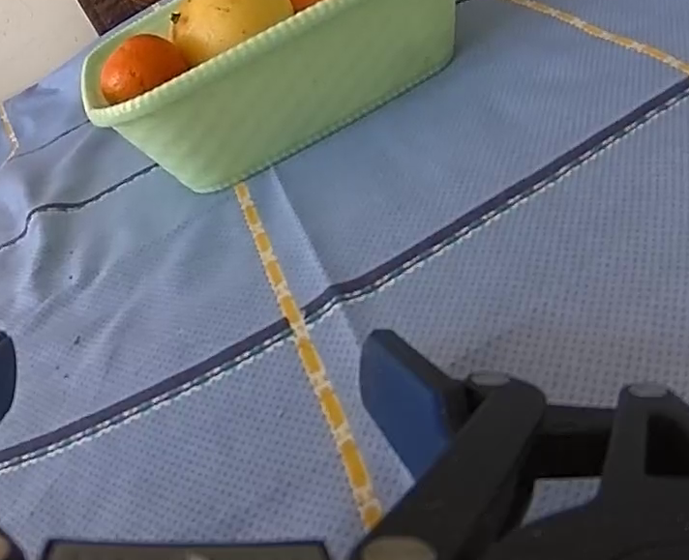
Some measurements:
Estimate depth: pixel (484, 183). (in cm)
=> Pixel (484, 183) sits about 22.7 cm away.
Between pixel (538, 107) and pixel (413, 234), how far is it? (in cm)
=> Straight line: 7.2 cm.
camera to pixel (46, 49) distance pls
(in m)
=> It's about 0.534 m away.
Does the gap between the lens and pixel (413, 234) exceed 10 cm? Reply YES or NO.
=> YES.
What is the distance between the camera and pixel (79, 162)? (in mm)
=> 382 mm from the camera.
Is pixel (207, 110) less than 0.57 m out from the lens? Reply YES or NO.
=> YES.
